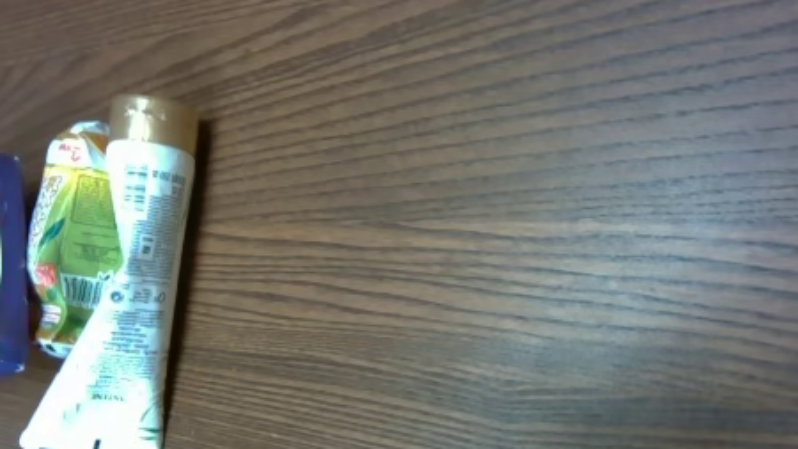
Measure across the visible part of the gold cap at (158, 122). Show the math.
True size ≈ 4.5 cm
Endpoints: (110, 115), (196, 128)
Apparent size = √((196 - 110)² + (128 - 115)²) = 87 px
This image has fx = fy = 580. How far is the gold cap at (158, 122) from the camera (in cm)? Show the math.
Distance = focal length · true size / apparent size = 580 · 4.5 / 87 = 30.0 cm
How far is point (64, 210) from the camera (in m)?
0.333
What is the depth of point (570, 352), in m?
0.254
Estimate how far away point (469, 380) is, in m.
0.273
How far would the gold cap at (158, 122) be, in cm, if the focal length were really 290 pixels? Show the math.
Distance = focal length · true size / apparent size = 290 · 4.5 / 87 = 15.0 cm
